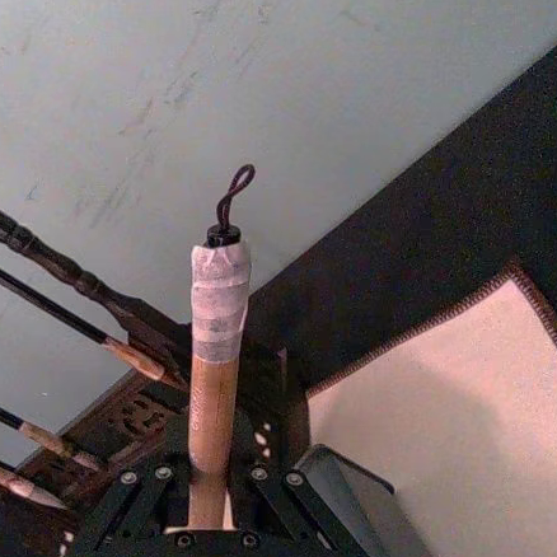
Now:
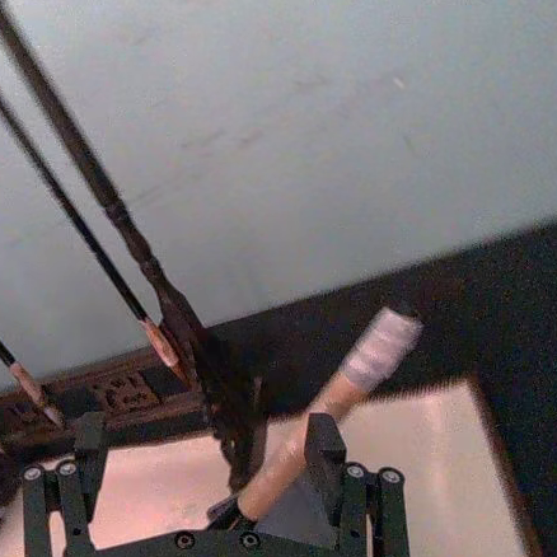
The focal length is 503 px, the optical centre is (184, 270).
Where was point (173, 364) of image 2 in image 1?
[160, 376]
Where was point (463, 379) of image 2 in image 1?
[506, 273]
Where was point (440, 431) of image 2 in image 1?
[494, 350]
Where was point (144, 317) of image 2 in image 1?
[105, 339]
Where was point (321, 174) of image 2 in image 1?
[274, 100]
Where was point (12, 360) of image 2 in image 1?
[19, 422]
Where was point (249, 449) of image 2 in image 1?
[285, 436]
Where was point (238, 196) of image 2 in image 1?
[201, 161]
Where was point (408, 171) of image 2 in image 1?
[369, 51]
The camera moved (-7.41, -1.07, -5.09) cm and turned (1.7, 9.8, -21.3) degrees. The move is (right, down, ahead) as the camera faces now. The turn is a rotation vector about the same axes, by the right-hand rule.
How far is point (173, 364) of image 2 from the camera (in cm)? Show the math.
Match in image 1: (160, 376)
Lens distortion: small
Without the rotation = (160, 376) rotated by (-1.7, -9.8, 21.3) degrees = (32, 362)
Disparity in x = 32 - 173 = -141 px
Pixels from centre = 32 - 184 = -152 px
Depth = (focal length * move right - pixels from centre * move ahead) / disparity = (503 * (-7.41) - (-152) * (-5.09)) / (-141) = (-3727.23 - 773.68) / (-141) = -4500.91 / (-141) = 31.9 cm
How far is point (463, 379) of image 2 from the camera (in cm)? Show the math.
Match in image 1: (506, 273)
Lens distortion: small
Without the rotation = (506, 273) rotated by (-1.7, -9.8, 21.3) degrees = (375, 379)
Disparity in x = 375 - 463 = -88 px
Pixels from centre = 375 - 184 = 191 px
Depth = (focal length * move right - pixels from centre * move ahead) / disparity = (503 * (-7.41) - 191 * (-5.09)) / (-88) = (-3727.23 - (-972.19)) / (-88) = -2755.04 / (-88) = 31.3 cm
